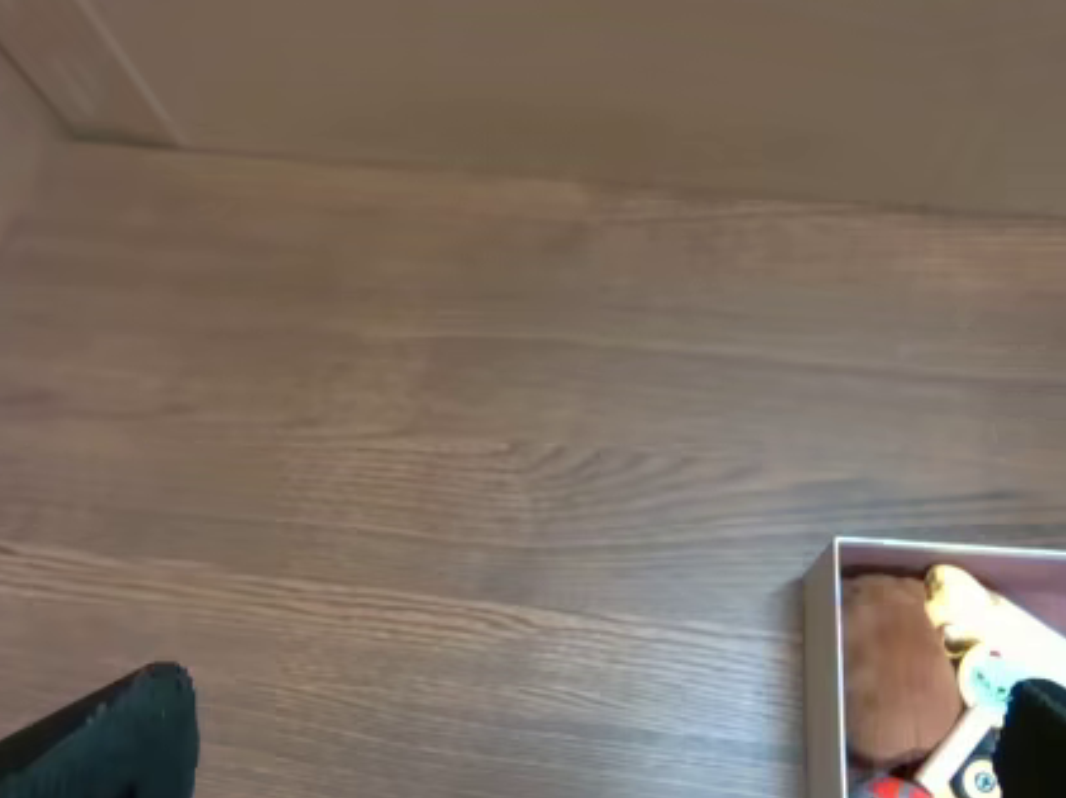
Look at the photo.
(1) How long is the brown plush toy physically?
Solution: Roughly 10.5 cm
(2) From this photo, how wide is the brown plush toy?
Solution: Roughly 6.5 cm
